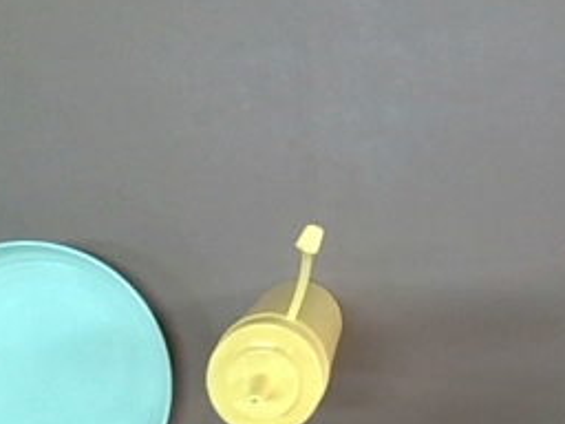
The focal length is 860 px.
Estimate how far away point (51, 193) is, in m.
0.61
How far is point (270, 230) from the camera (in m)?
0.61
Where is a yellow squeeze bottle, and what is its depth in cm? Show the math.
Position in the image: (268, 376)
Opposite edges: (250, 307), (329, 368)
Span in the image = √((329 − 250)² + (368 − 307)²) = 100 px
Physical span ≈ 5.4 cm
Depth = focal length × physical span ÷ span in the image = 860 × 5.4 ÷ 100 = 46.4 cm
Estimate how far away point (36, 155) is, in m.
0.61
